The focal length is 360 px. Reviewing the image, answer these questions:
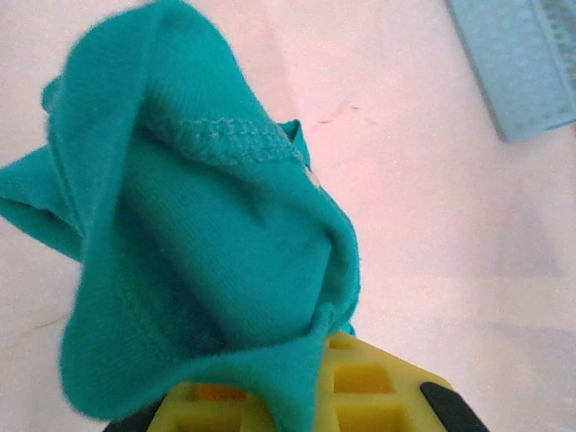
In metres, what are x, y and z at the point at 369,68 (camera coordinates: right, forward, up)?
(0.078, 0.340, 0.141)

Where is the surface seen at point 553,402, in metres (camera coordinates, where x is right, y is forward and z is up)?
(0.298, 0.394, -0.210)

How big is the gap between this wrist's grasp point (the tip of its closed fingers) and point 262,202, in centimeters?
5.1

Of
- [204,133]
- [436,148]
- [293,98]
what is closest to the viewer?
[204,133]

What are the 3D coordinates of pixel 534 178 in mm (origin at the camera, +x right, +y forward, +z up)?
(317, 452, 48)

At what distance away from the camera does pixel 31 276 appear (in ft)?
0.62

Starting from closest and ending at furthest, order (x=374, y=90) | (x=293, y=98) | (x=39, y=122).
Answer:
1. (x=39, y=122)
2. (x=293, y=98)
3. (x=374, y=90)

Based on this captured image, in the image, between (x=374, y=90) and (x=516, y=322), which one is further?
(x=516, y=322)

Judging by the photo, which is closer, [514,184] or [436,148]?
[436,148]

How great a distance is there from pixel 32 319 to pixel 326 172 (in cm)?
22.0

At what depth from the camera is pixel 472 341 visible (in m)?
0.35

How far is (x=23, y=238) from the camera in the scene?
0.625 feet

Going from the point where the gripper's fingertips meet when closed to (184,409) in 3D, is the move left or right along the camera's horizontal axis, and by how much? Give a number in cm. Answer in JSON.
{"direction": "left", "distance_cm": 1.9}

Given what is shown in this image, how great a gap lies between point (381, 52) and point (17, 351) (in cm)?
37.1

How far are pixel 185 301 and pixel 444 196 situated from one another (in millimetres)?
353

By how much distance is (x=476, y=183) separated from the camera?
39.1 centimetres

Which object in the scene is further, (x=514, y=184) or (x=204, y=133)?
(x=514, y=184)

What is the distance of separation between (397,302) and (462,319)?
8.7 centimetres

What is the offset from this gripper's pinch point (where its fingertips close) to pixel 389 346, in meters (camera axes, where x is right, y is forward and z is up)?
(0.083, 0.203, -0.076)

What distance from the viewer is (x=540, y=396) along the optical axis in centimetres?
38.4

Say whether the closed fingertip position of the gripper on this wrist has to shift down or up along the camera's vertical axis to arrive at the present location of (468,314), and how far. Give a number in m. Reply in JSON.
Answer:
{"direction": "down", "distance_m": 0.064}

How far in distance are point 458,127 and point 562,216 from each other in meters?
0.22

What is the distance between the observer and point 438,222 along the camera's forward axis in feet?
1.15

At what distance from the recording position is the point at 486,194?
0.40m

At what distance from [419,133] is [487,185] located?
11.3cm

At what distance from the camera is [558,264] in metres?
0.45

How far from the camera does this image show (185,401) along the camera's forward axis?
60 mm
